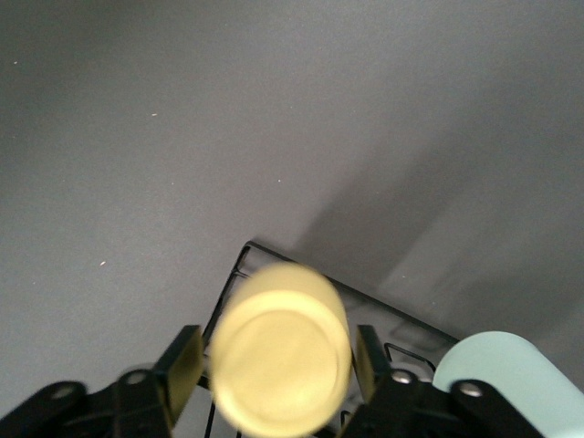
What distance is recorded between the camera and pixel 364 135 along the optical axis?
11.16 inches

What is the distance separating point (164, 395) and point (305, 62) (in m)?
0.25

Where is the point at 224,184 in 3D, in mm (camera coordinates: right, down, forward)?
(-57, -29, 288)

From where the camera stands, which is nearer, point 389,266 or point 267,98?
point 267,98

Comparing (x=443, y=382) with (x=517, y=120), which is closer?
(x=443, y=382)

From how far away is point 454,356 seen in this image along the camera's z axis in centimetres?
22.2

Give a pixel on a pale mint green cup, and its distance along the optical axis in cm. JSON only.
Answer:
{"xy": [511, 378], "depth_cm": 18.5}

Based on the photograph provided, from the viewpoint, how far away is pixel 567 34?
27.4cm

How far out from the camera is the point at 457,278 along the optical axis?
302 millimetres

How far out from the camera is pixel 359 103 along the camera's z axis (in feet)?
0.92

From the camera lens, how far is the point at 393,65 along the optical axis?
27.6cm

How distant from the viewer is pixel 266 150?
0.28 meters

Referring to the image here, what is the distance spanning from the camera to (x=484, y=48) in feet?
0.90

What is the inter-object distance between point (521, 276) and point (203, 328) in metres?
0.28

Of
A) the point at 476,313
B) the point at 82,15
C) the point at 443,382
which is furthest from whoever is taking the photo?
the point at 476,313

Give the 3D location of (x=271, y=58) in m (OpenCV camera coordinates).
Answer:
(-0.018, -0.126, 0.274)

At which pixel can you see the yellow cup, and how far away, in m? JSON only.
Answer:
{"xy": [280, 360], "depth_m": 0.146}

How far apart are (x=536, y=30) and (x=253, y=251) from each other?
11.18 inches

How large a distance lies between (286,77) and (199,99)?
0.232ft
